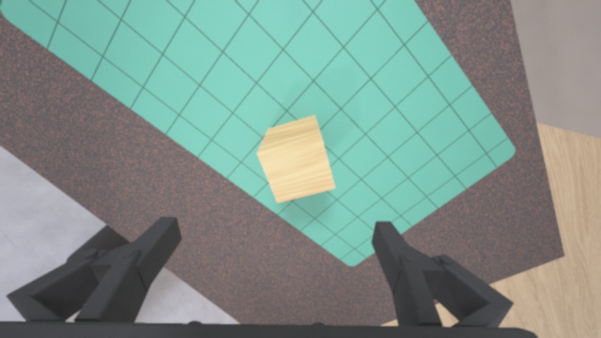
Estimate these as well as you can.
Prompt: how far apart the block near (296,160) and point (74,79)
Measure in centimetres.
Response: 26.0

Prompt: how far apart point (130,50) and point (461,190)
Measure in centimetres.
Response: 42.9

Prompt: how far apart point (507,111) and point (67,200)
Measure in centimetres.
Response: 78.5

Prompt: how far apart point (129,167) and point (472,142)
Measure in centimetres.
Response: 43.5

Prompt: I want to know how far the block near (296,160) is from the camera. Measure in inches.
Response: 7.7

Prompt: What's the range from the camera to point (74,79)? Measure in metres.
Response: 0.239

